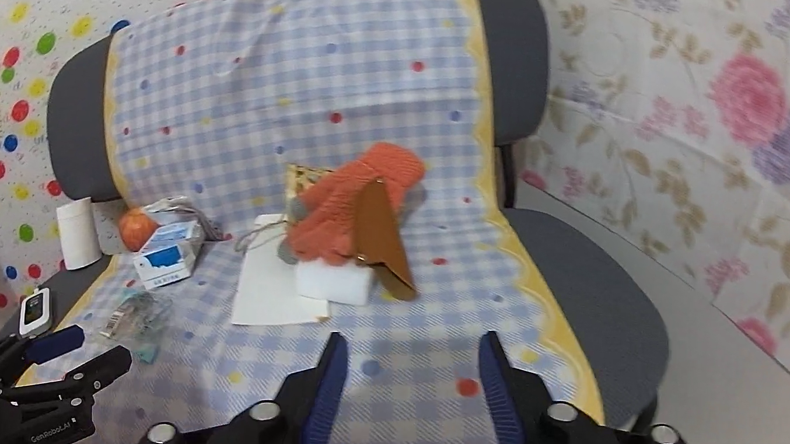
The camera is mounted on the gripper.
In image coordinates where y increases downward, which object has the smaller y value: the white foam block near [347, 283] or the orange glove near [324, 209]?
the orange glove
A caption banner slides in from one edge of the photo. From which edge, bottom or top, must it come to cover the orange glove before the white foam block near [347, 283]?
top
